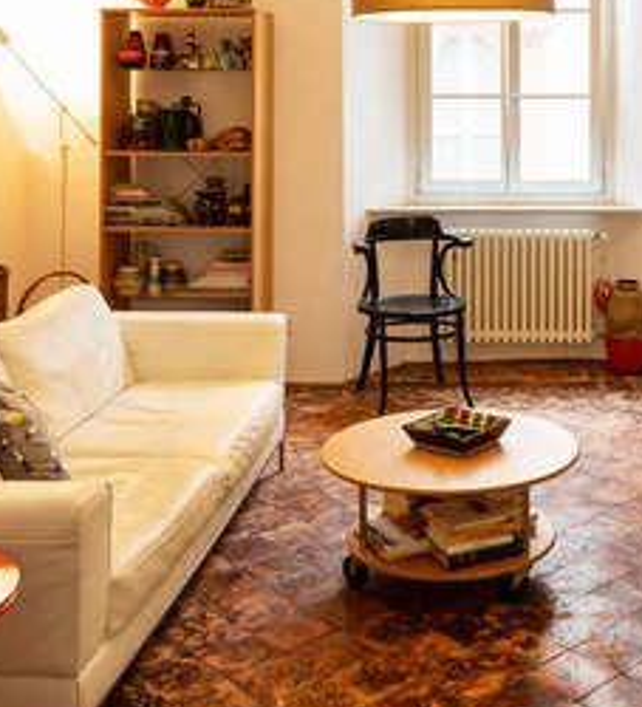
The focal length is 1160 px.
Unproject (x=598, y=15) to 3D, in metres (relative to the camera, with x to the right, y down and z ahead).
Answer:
(1.60, -1.96, 6.43)

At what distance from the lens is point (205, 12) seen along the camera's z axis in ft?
18.9

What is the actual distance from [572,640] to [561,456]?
546mm

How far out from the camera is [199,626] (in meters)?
3.49

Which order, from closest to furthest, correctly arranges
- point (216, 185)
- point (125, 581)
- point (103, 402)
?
point (125, 581) < point (103, 402) < point (216, 185)

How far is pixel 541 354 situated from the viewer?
22.0 feet

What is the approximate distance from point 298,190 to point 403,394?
1212mm

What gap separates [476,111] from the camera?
6694 mm

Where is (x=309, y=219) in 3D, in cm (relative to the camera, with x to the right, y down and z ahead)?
(-5, -72, 619)

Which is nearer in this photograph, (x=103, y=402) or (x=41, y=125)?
(x=103, y=402)

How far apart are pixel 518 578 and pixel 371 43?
12.1 ft

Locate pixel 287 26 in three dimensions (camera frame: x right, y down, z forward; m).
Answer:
(-0.18, -1.73, 6.06)

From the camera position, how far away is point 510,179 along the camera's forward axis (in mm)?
6705

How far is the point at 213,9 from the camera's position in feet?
18.9

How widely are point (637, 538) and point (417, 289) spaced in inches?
117

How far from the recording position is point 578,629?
3.33 metres

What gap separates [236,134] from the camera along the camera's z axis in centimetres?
594

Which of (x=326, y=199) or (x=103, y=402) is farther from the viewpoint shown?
(x=326, y=199)

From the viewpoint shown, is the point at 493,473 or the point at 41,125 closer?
the point at 493,473

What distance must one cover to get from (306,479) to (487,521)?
136cm

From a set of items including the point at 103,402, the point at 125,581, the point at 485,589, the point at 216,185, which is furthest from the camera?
the point at 216,185

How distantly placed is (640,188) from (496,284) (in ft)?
3.24

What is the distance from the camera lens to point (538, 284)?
6.45m
